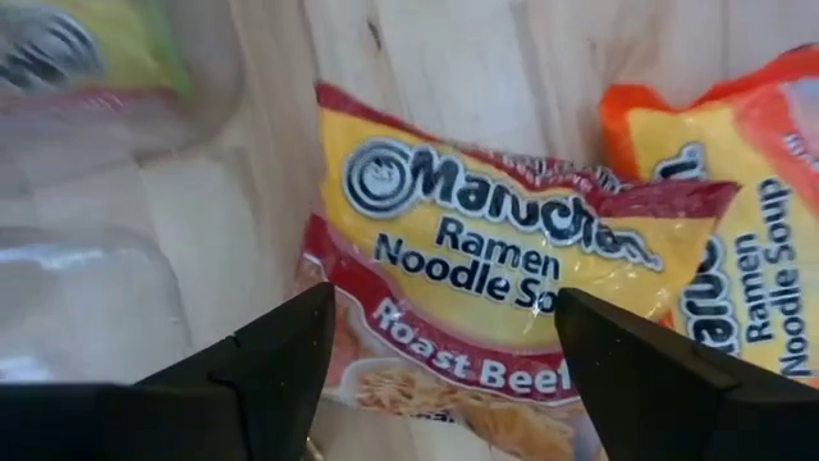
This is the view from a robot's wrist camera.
- Is a left pan the correct fix for the orange ramen packet seen at 730,243 being off-centre?
- No.
- After trading the spots of the orange ramen packet seen at 730,243 and the red-and-yellow Roast Beef ramen packet seen at 486,295, which way would the orange ramen packet seen at 730,243 have moved in the picture, left or right?
- Left.
